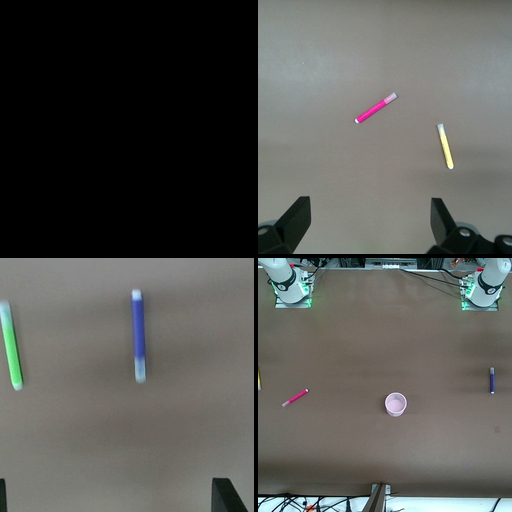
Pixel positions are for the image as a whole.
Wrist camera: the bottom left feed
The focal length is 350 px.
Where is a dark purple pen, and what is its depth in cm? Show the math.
Location: (138, 335)
Edges: (136, 289), (140, 382)
Size in pixels = sqrt((140 - 136)**2 + (382 - 289)**2) = 93 px
Physical size ~ 14.2 cm
Depth = focal length * physical size / size in pixels = 350 * 14.2 / 93 = 53.4 cm
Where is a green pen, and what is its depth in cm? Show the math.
Location: (10, 344)
Edges: (3, 301), (19, 389)
Size in pixels = sqrt((19 - 3)**2 + (389 - 301)**2) = 89 px
Physical size ~ 13.9 cm
Depth = focal length * physical size / size in pixels = 350 * 13.9 / 89 = 54.7 cm
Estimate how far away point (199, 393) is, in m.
0.539
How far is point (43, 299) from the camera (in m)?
0.498
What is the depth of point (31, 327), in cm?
51.3
